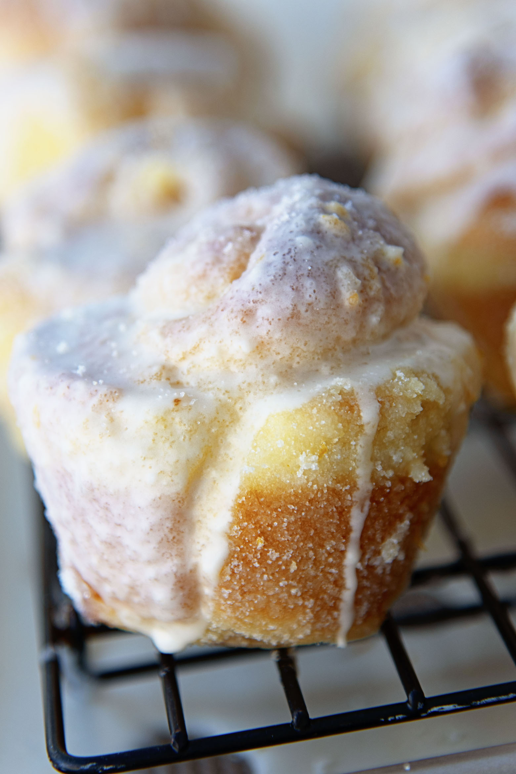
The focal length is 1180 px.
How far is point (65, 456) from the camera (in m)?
0.176
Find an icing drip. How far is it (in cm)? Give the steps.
Position in the image: (358, 505)
Edges: (344, 645), (371, 389)
Size in the image = sqrt((371 - 344)^2 + (645 - 389)^2) = 257 px
Actual size: about 3.8 cm
Depth = focal length * actual size / size in the image = 1180 * 3.8 / 257 = 17.4 cm
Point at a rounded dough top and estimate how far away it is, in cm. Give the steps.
Position in the image: (280, 279)
Edges: (137, 309), (419, 251)
Size in the image = sqrt((419 - 137)^2 + (309 - 251)^2) = 288 px
Actual size: about 4.3 cm
Depth = focal length * actual size / size in the image = 1180 * 4.3 / 288 = 17.6 cm
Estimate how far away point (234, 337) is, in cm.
17.2
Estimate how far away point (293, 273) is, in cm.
17.2
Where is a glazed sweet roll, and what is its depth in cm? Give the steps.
Position in the image: (249, 423)
Edges: (107, 621), (396, 222)
Size in the image = sqrt((396 - 107)^2 + (621 - 222)^2) = 493 px
Actual size: about 7.3 cm
Depth = focal length * actual size / size in the image = 1180 * 7.3 / 493 = 17.5 cm
